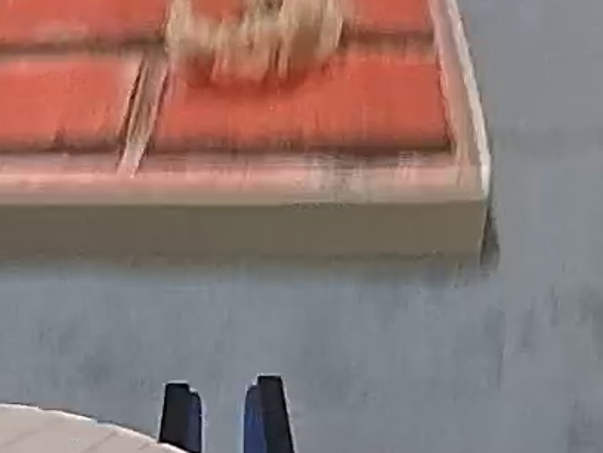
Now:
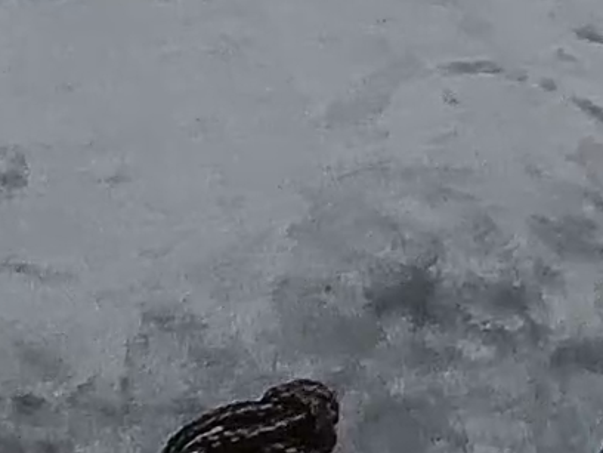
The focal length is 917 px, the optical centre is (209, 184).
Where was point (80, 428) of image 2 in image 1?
out of view
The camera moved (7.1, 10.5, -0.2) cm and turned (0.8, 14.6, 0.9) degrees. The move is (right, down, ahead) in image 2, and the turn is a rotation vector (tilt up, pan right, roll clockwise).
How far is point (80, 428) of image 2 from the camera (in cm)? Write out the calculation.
Same point in image 1: out of view, so can't triangulate
Depth by eye: about 16.0 cm
